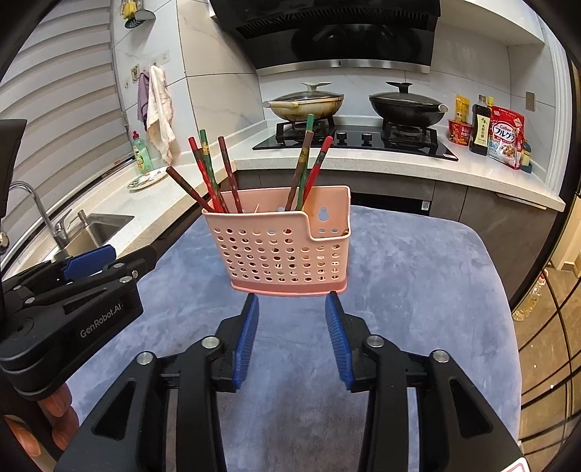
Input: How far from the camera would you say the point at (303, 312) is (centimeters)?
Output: 31.2 centimeters
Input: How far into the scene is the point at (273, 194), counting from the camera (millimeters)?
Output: 305 millimeters
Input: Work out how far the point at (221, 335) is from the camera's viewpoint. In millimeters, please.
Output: 85 millimeters
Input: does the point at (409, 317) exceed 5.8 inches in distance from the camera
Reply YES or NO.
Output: YES
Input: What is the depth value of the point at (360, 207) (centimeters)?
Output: 51.1 centimeters
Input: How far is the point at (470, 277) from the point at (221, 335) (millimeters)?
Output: 413 millimeters
